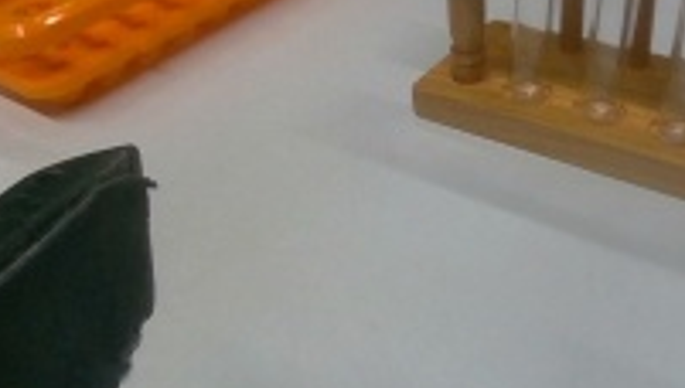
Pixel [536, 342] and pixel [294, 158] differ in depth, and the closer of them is pixel [536, 342].
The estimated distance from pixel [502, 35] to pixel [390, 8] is 8.7 cm.
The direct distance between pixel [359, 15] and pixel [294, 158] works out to 12.4 cm.
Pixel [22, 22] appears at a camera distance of 31.6 cm.
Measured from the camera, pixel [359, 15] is 38.8 cm away.
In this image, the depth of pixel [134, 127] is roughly 33.0 cm.
